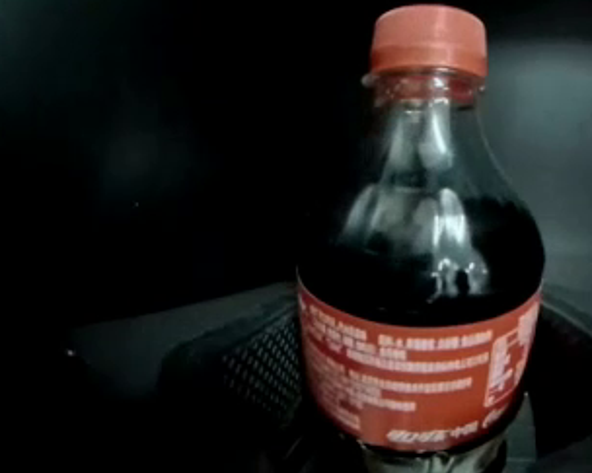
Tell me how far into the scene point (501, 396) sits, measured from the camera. Around 6.0 cm.
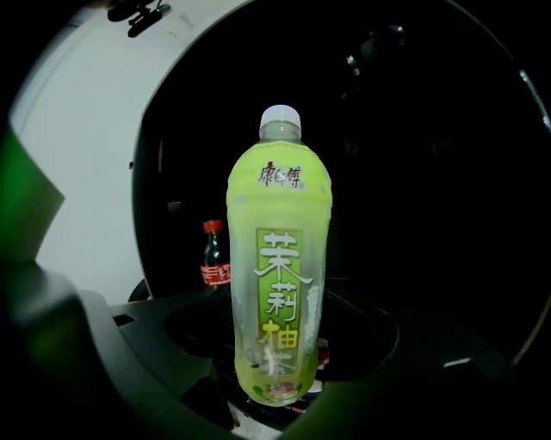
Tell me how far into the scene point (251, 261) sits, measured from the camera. Around 6.0 cm.
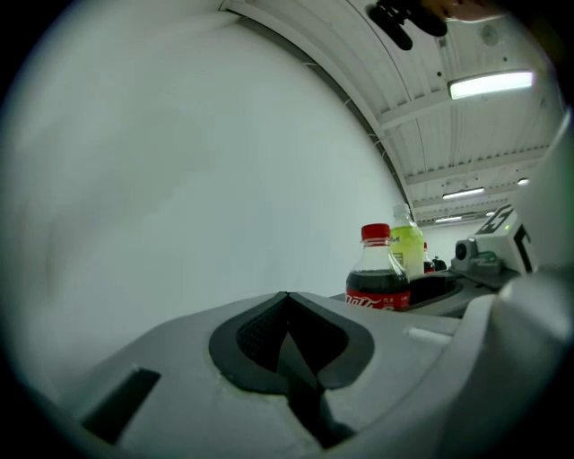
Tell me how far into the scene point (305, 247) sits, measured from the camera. Around 45.8 cm.
